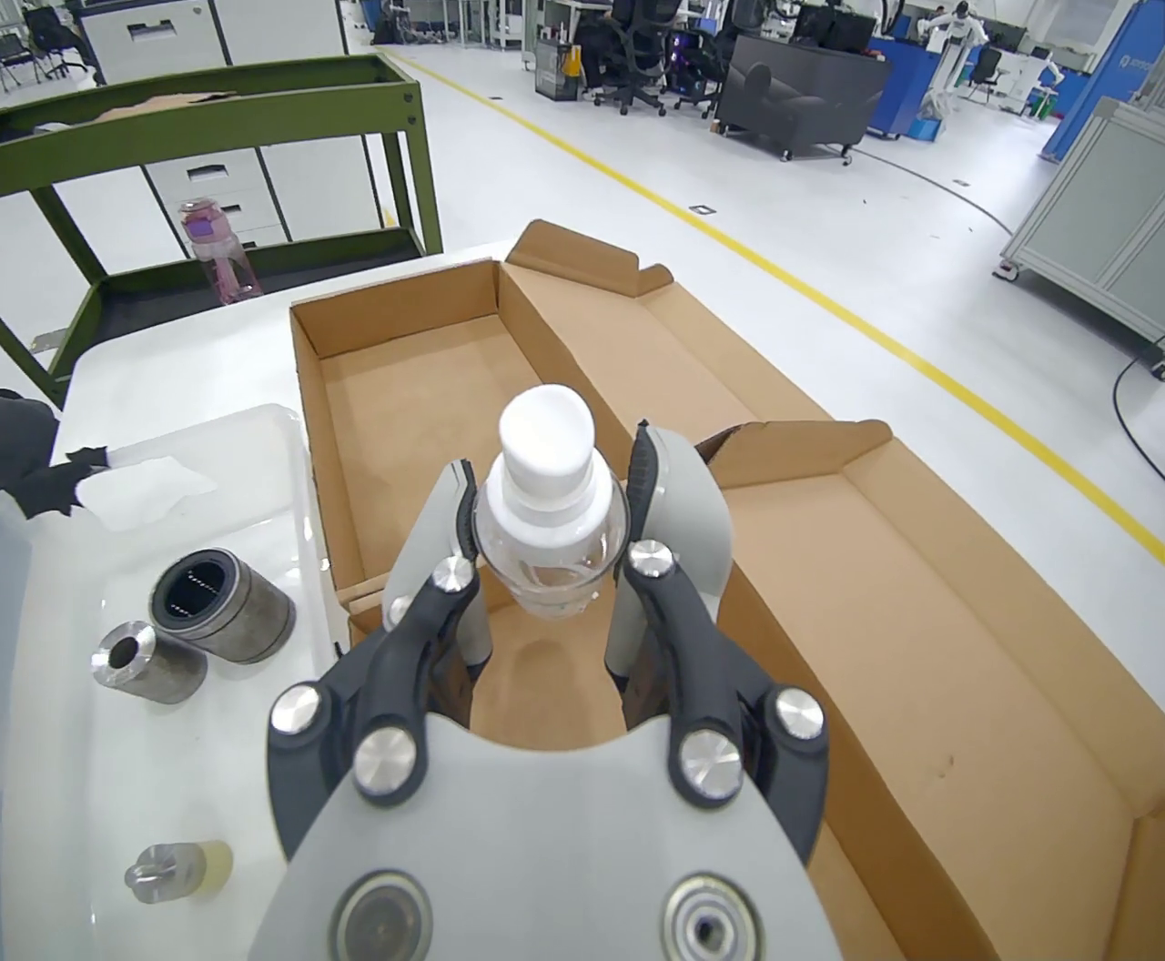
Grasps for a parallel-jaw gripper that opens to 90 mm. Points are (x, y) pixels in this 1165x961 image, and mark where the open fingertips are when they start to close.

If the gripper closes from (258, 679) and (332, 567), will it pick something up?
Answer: No

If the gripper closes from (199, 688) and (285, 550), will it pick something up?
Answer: Yes

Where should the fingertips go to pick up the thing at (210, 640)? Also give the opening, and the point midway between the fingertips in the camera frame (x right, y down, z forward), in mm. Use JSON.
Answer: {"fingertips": [[174, 659], [266, 558]], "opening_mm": 73, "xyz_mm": [-216, 90, 262]}

